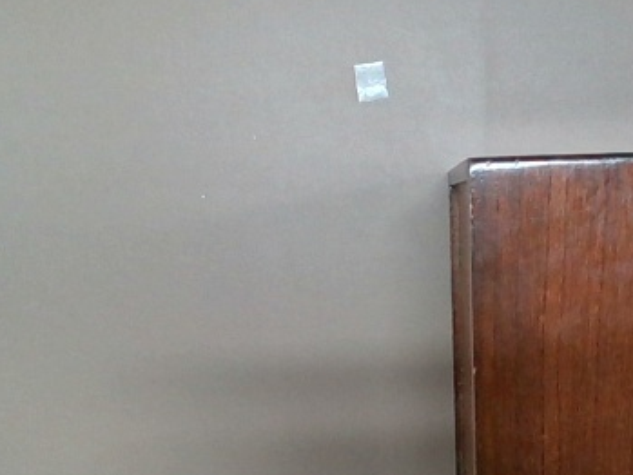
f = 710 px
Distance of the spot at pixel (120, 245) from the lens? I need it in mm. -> Somewhere near 612 mm.
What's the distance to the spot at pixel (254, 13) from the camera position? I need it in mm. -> It's roughly 588 mm from the lens.
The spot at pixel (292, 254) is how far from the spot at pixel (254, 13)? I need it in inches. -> approx 7.8 in
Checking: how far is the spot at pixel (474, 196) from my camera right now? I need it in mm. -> Its depth is about 366 mm.
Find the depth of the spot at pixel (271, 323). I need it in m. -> Somewhere near 0.599 m.
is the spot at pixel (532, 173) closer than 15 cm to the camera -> No
